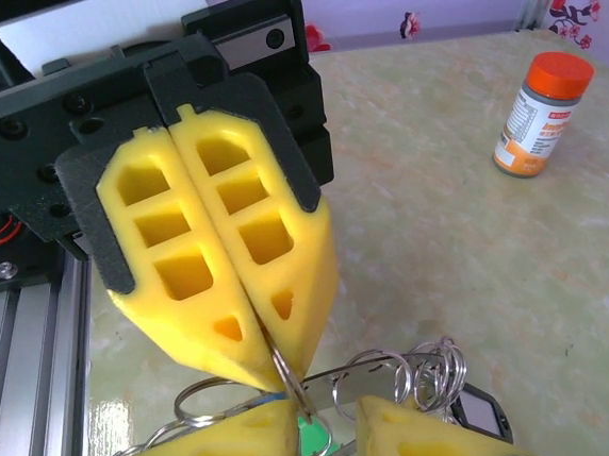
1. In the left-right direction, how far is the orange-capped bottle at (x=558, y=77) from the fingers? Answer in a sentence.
The side offset from the fingertips to the orange-capped bottle at (x=558, y=77) works out to 8 inches right.
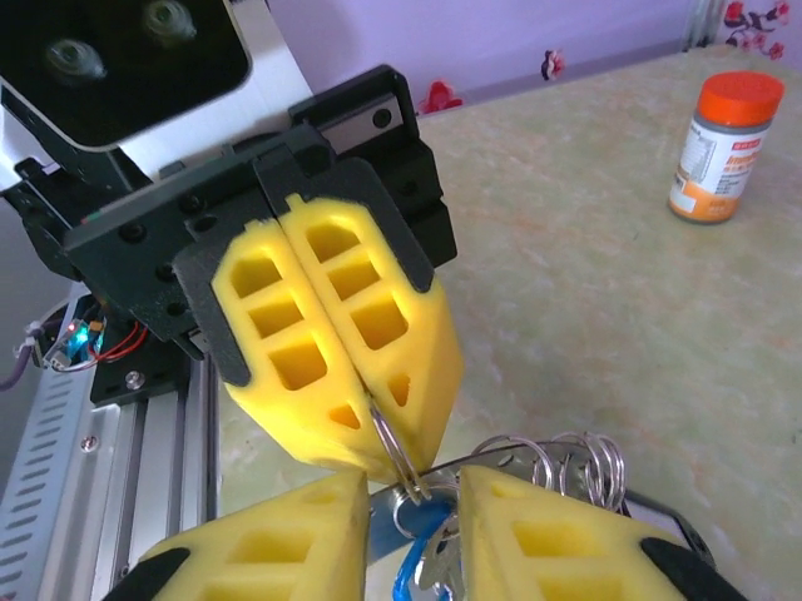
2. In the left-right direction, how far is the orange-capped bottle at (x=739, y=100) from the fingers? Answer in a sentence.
The side offset from the fingertips to the orange-capped bottle at (x=739, y=100) works out to 9 inches right.
